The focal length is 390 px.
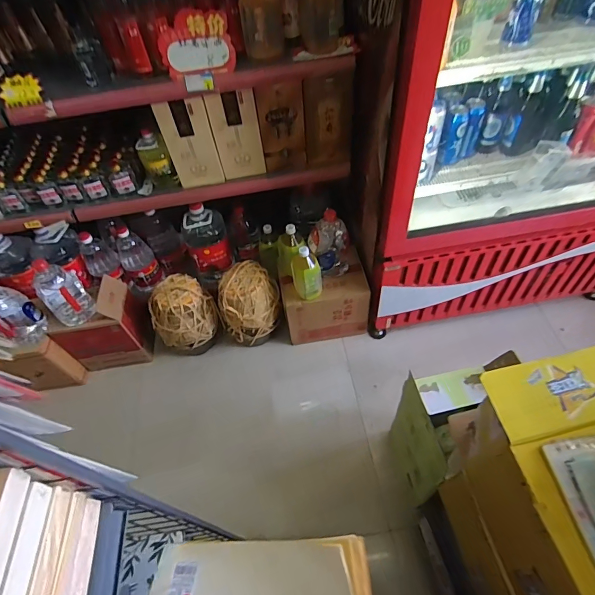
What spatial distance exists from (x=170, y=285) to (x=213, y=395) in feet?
1.679

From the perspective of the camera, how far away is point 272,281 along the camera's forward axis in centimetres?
138.3

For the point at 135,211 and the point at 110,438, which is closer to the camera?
the point at 135,211

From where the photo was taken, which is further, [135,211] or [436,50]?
[135,211]

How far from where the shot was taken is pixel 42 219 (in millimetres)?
1197

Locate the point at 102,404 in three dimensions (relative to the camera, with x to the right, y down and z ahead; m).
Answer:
(-0.757, 0.417, 1.499)

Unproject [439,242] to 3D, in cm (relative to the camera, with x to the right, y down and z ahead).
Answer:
(42.3, -16.3, 114.9)

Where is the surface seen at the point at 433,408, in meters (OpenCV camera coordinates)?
(0.321, 0.262, 0.910)

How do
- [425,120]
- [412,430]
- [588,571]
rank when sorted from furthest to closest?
[412,430]
[425,120]
[588,571]

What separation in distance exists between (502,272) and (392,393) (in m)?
0.547

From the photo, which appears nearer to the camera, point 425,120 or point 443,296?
point 425,120

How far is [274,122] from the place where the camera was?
3.529 ft

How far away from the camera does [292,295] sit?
1.285 m

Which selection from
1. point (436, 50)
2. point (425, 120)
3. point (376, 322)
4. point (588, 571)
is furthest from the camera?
point (376, 322)

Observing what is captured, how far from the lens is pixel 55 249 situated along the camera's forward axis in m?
1.330

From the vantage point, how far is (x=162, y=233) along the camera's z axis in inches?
56.31

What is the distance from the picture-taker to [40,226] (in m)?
1.195

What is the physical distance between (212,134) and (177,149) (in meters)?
0.110

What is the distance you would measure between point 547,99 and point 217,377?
143.0 centimetres

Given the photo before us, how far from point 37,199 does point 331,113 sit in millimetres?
907

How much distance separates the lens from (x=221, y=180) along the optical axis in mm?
1206

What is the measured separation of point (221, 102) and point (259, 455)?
43.18 inches

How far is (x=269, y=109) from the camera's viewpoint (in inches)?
41.56
